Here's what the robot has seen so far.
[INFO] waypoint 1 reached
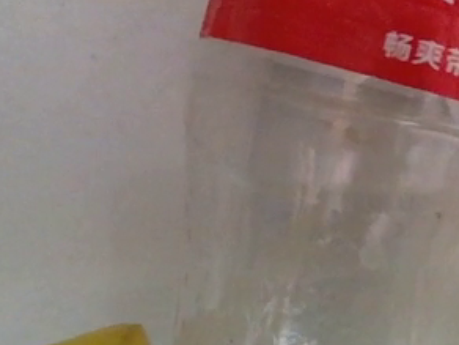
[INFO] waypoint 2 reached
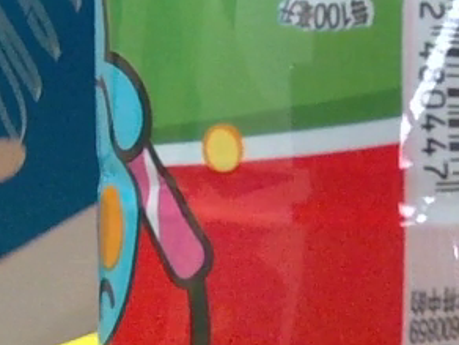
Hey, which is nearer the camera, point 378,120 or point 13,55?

Point 378,120.

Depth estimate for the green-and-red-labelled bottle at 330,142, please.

5.7 centimeters.

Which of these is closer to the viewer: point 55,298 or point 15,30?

Point 15,30.

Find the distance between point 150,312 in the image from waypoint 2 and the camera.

6.4 centimeters.

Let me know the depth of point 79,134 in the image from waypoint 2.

51.4 centimeters.

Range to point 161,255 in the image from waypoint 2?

6.3 centimeters.

